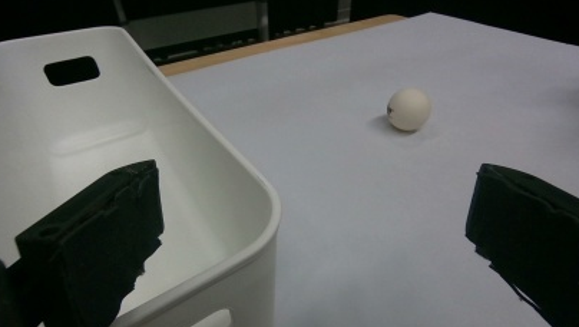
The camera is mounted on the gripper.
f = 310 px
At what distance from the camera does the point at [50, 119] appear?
0.272 m
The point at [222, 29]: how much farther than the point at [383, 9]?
0.457 m
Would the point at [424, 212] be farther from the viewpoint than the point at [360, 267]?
yes
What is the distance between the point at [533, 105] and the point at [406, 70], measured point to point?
0.150 m
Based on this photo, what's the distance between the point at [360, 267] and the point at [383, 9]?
1.318 m
